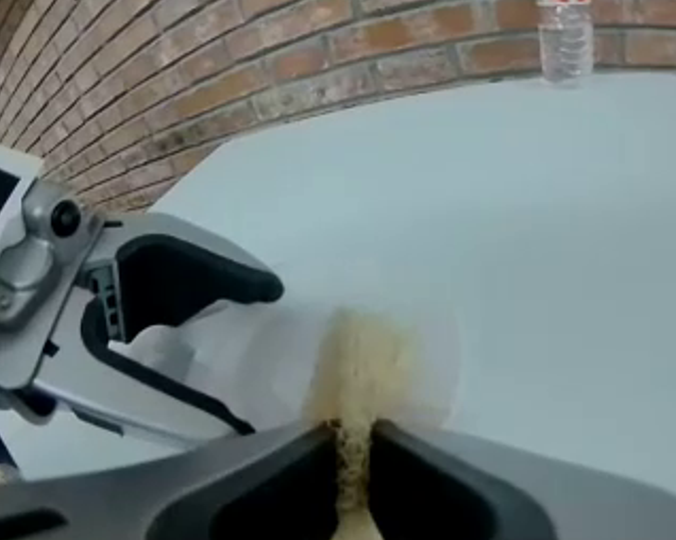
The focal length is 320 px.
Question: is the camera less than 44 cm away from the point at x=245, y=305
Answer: Yes

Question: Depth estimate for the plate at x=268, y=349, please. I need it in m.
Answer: Roughly 0.190 m.

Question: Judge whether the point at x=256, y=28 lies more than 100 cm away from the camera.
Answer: No

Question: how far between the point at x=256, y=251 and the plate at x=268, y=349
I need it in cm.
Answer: About 10.8 cm, straight-line.

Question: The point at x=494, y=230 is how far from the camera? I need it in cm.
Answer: I'd say 19.8 cm.

